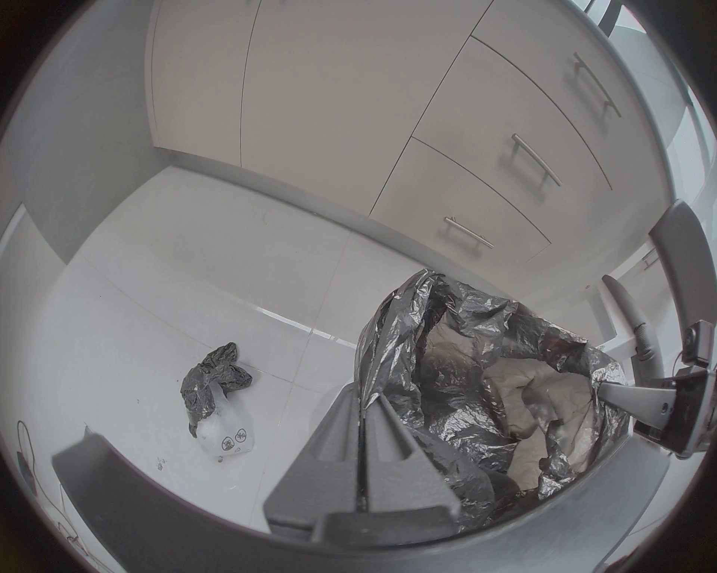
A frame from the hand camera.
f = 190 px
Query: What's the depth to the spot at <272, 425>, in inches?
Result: Maybe 11.3 in.
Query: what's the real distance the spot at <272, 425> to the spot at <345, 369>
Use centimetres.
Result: Estimated: 18.1 cm.
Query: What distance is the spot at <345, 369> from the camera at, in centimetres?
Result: 38.8 cm from the camera.
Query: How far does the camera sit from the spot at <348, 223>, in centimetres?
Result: Estimated at 58.3 cm.
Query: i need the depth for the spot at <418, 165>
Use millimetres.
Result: Its depth is about 346 mm.
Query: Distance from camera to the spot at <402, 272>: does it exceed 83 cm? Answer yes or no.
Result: No
